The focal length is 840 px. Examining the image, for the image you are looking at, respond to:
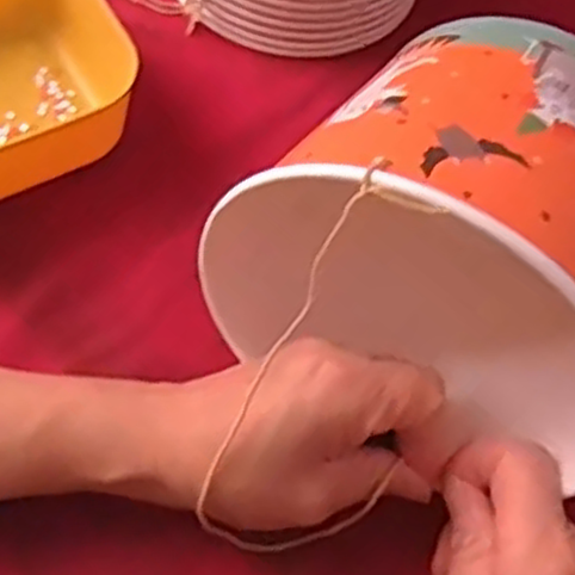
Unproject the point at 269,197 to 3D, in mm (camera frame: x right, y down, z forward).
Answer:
(-8, -40, 366)

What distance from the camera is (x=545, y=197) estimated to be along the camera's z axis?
0.283m

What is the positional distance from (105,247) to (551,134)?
218 mm

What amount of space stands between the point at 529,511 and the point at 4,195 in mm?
276

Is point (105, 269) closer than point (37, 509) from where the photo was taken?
No

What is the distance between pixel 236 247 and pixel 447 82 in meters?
0.111

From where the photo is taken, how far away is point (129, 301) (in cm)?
41.1

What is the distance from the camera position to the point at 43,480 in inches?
12.82

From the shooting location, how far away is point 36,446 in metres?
0.317

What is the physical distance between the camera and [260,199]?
36.5 centimetres

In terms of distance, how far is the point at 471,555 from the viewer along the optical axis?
33.9cm

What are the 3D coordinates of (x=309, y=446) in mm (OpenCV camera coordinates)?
(7, 57, 319)

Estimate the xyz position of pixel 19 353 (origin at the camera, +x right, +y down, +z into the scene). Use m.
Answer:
(-0.126, 0.031, 0.390)

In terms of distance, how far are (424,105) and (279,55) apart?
21.9cm

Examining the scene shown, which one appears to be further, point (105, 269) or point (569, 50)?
point (105, 269)

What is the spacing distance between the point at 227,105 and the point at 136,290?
0.420 feet

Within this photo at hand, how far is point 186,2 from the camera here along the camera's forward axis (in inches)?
19.48

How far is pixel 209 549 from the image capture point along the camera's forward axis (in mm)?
360

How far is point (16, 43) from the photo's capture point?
1.541ft

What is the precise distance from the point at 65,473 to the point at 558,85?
236 mm
